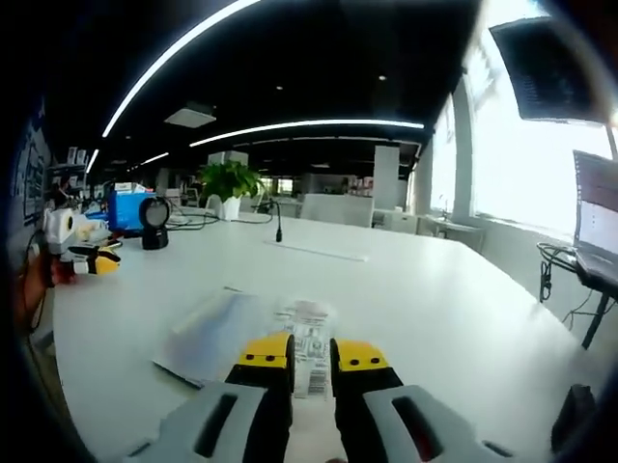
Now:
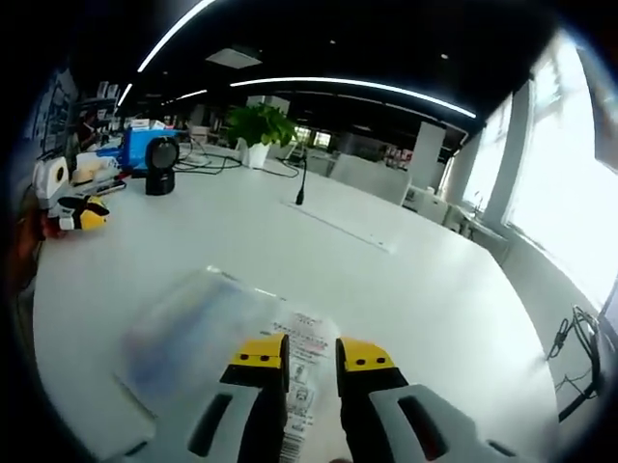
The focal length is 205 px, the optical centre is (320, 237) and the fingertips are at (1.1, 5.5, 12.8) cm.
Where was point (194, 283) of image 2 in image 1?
[214, 297]
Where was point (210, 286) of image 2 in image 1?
[227, 298]
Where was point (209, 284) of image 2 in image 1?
[225, 296]
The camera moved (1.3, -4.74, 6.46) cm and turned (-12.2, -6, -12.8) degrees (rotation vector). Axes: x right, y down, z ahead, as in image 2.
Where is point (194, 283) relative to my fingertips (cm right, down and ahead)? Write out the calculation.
In image 1: (214, 297)
Lens distortion: noticeable, but triangulation still works here
Corrected for the turn = (214, 297) rotated by (12.2, 6, 12.8) degrees = (237, 230)
Parallax in y = 230 - 283 = -53 px
Pixels from centre = 230 - 237 = -7 px
Depth = (focal length * move down - pixels from centre * move ahead) / parallax = (205 * (-4.74) - (-7) * 6.46) / (-53) = (-971.7 - (-45.22)) / (-53) = -926.48 / (-53) = 17.5 cm
Right of the camera: about -12.7 cm
Down from the camera: about 4.6 cm
Offset = (right, down, depth) - fingertips = (-12.7, 4.6, 17.5) - (1.1, 5.5, 12.8) = (-13.8, -0.9, 4.7) cm
Would closing now pinch that exact spot? no
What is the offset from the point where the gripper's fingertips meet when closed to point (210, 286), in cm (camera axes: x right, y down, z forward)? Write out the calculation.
In image 1: (227, 298)
Lens distortion: noticeable, but triangulation still works here
Corrected for the turn = (227, 298) rotated by (12.2, 6, 12.8) degrees = (248, 233)
Parallax in y = 233 - 286 = -53 px
Pixels from centre = 233 - 237 = -4 px
Depth = (focal length * move down - pixels from centre * move ahead) / parallax = (205 * (-4.74) - (-4) * 6.46) / (-53) = (-971.7 - (-25.84)) / (-53) = -945.86 / (-53) = 17.8 cm
Right of the camera: about -10.8 cm
Down from the camera: about 4.9 cm
Offset = (right, down, depth) - fingertips = (-10.8, 4.9, 17.8) - (1.1, 5.5, 12.8) = (-11.9, -0.6, 5.0) cm
Would closing now pinch that exact spot? no
